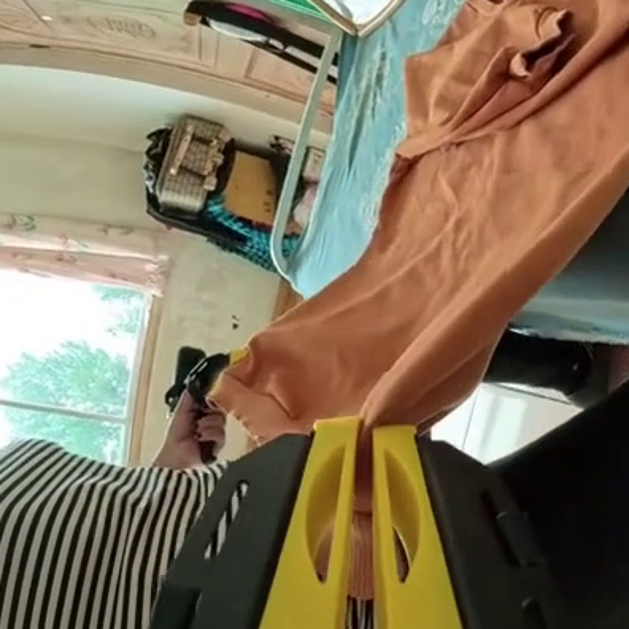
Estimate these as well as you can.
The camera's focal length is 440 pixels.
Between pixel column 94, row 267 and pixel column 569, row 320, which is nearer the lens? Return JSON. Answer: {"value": "pixel column 569, row 320"}
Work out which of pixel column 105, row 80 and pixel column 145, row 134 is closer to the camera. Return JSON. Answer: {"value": "pixel column 105, row 80"}
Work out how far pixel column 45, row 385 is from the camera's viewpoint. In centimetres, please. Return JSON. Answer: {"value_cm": 321}
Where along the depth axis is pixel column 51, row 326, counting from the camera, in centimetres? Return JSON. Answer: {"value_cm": 317}
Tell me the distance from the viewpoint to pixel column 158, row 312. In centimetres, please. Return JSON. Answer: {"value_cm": 321}
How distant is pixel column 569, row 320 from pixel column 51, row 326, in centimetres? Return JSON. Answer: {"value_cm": 355}
